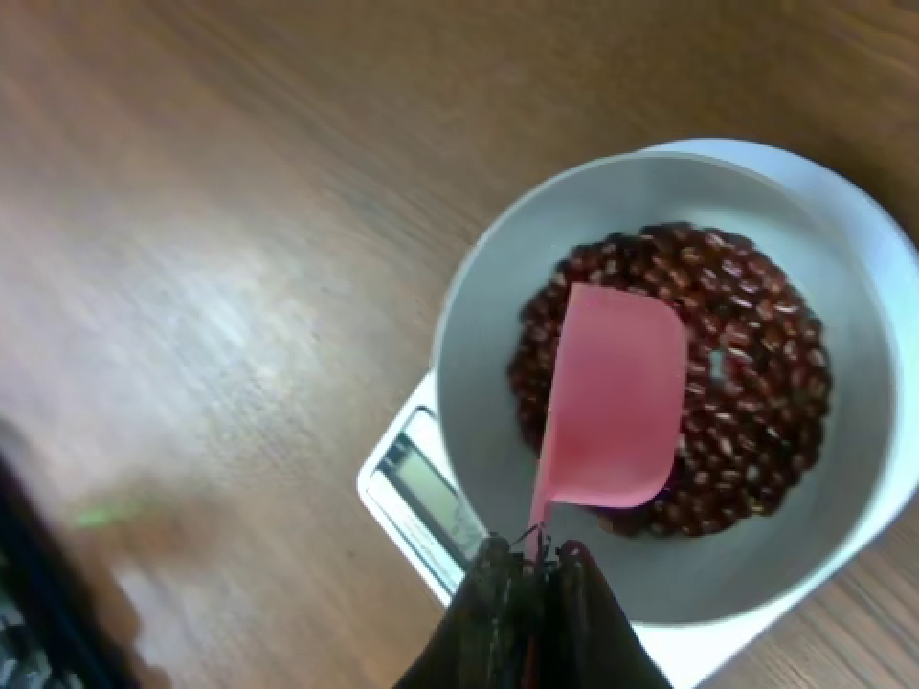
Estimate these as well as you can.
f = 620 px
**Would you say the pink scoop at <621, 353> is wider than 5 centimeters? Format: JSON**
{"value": false}

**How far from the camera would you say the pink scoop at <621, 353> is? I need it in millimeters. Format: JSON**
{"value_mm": 123}

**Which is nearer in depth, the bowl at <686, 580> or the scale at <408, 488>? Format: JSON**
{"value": "bowl"}

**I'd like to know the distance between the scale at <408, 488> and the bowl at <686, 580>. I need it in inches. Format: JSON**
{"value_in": 5}

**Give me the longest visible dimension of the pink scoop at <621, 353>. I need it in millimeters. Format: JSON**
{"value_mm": 42}

